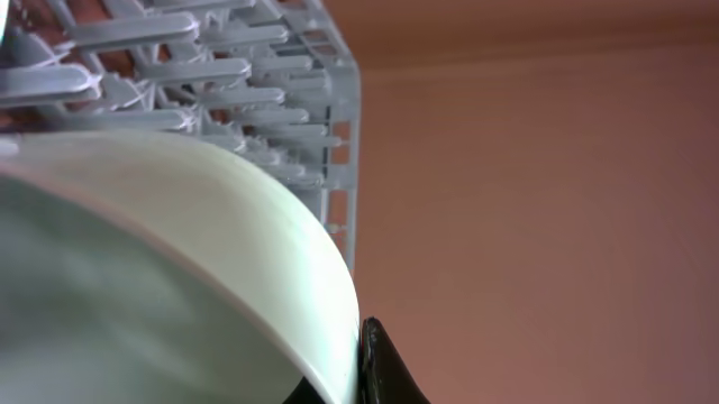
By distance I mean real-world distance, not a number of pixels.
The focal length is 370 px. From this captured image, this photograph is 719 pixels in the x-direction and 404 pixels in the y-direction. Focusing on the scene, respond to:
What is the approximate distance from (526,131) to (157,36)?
1.752 ft

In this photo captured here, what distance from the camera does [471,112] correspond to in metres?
0.603

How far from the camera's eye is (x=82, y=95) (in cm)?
17.2

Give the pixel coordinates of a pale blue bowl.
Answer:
[146,269]

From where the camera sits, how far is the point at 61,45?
201 mm

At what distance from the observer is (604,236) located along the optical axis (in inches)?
20.70

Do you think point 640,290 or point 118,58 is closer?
point 118,58

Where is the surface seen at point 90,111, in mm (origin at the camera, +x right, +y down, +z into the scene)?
(-156, -53, 212)

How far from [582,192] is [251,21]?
19.94 inches

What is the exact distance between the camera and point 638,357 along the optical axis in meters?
0.494

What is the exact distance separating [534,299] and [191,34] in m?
0.542

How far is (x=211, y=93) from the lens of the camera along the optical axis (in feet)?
1.014

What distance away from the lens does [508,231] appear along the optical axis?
55.6 centimetres

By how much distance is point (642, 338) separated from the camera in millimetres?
496

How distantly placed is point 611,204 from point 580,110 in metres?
0.151

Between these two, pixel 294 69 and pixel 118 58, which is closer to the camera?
pixel 118 58

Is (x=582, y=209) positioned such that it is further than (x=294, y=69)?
Yes

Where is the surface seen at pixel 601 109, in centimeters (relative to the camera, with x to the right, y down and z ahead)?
(37.5, -14.0, 55.1)
